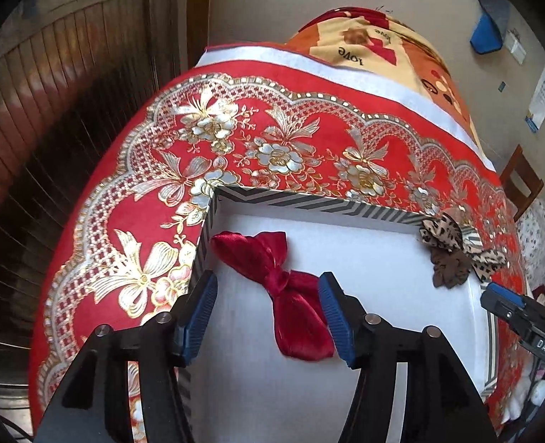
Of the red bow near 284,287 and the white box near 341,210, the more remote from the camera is the white box.
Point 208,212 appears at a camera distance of 148 mm.
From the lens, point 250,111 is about 257 mm away.
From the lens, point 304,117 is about 261 mm away.
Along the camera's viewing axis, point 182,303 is 87 mm out.
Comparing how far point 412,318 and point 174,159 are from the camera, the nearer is point 412,318.
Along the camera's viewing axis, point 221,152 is 228 mm out.
